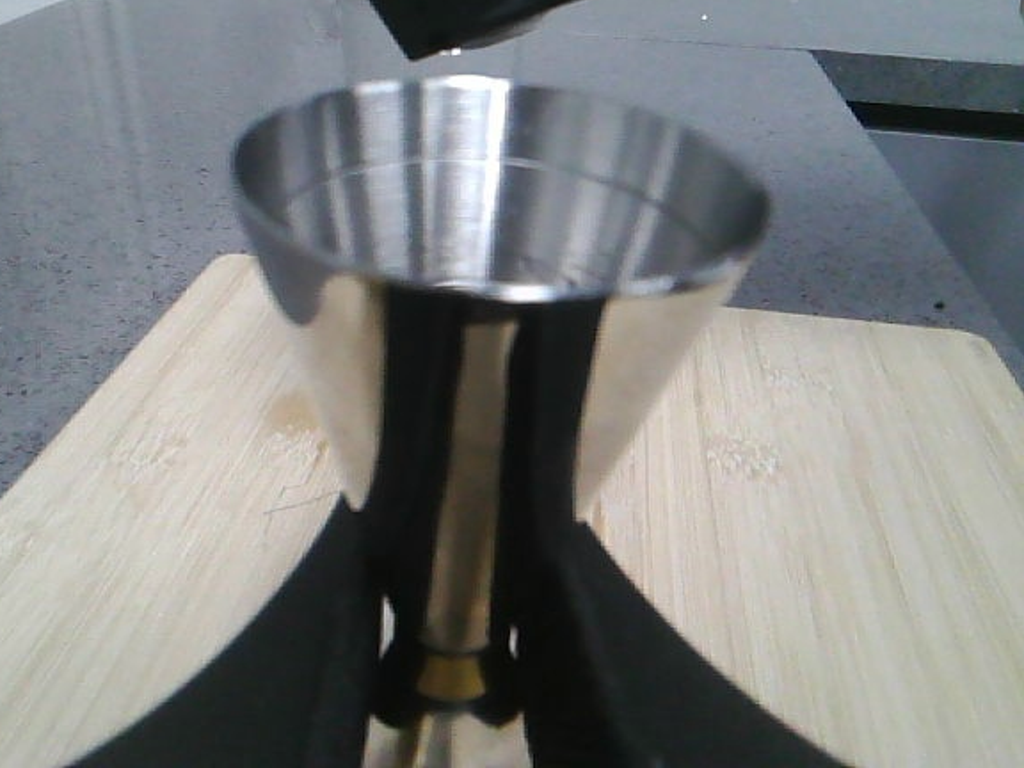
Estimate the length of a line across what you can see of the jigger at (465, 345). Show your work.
Real span ≈ 7.4 cm
Endpoints: (463, 716), (467, 76)
Span in pixels = sqrt((467 - 463)^2 + (716 - 76)^2) = 640 px
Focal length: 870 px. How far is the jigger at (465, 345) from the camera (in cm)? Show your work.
Depth = focal length * real span / span in pixels = 870 * 7.4 / 640 = 10.1 cm
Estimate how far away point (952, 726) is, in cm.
17.5
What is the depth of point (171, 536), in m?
0.212
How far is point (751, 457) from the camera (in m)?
0.243
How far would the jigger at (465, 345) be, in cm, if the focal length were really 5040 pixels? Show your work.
Depth = focal length * real span / span in pixels = 5040 * 7.4 / 640 = 58.3 cm
